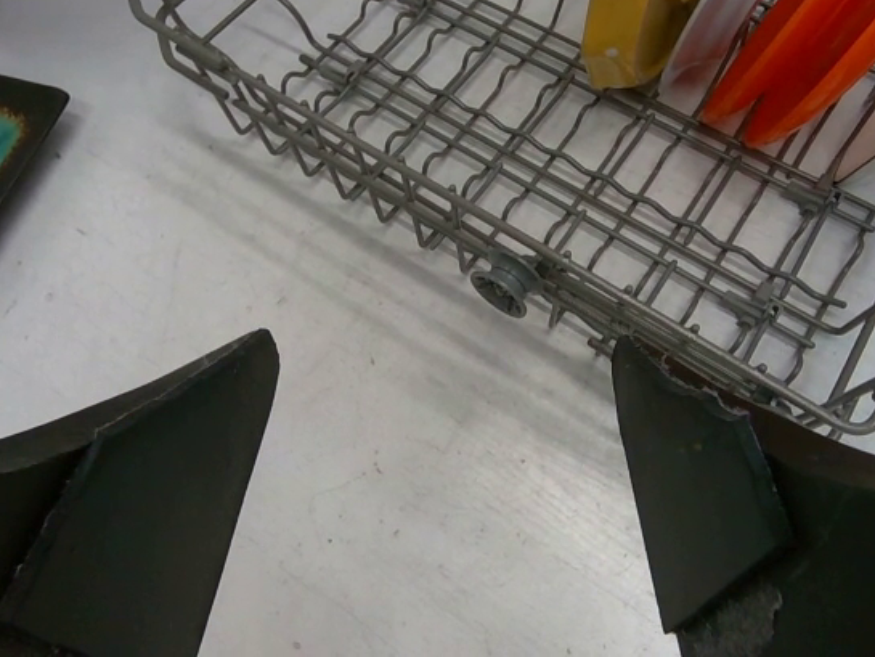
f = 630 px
Sorting the image centre and the green-rimmed plate at column 7, row 114 by x ascending, which comes first, the centre or the object?
The object

Which border of the frame, left or right, lies furthest from the orange-red plate at column 777, row 47?
Left

